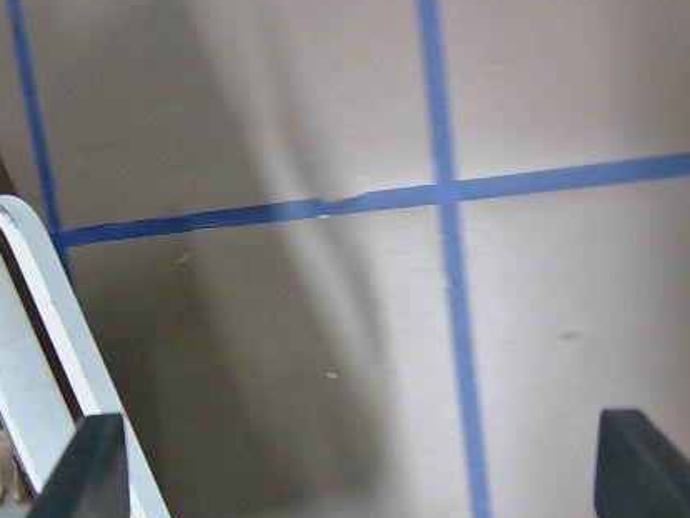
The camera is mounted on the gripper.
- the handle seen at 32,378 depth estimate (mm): 272
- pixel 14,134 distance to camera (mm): 446
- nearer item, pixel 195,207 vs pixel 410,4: pixel 410,4
